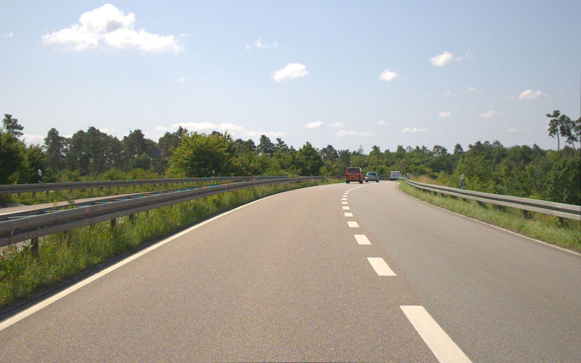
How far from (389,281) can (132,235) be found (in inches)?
239

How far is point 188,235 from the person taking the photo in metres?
22.4

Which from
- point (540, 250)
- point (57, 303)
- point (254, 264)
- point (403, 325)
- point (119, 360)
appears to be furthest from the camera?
point (540, 250)

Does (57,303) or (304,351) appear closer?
(304,351)

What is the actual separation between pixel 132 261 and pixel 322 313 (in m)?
6.09

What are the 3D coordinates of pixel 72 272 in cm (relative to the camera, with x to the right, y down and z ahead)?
(-289, 126, 1389)

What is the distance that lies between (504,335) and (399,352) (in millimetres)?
1501

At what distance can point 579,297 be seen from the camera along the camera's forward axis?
12574 millimetres

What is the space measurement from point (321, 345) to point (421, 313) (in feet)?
7.42

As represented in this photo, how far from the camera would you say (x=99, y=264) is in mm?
15161

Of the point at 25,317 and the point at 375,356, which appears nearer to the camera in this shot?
the point at 375,356

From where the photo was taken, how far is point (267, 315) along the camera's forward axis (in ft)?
34.8

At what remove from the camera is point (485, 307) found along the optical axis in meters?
11.4

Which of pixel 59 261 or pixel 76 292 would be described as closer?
pixel 76 292

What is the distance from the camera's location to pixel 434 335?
31.3ft

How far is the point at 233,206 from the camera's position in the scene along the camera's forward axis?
36.3 meters

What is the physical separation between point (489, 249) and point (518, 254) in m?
0.90

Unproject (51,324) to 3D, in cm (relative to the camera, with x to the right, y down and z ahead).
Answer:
(-225, 139, 987)

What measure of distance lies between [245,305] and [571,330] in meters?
3.47

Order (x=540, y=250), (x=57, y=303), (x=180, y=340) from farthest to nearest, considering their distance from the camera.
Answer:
1. (x=540, y=250)
2. (x=57, y=303)
3. (x=180, y=340)

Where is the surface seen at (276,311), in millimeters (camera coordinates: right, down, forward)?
(-129, 1399, 10934)

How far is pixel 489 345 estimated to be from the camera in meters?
9.00

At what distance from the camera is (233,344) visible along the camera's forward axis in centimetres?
887
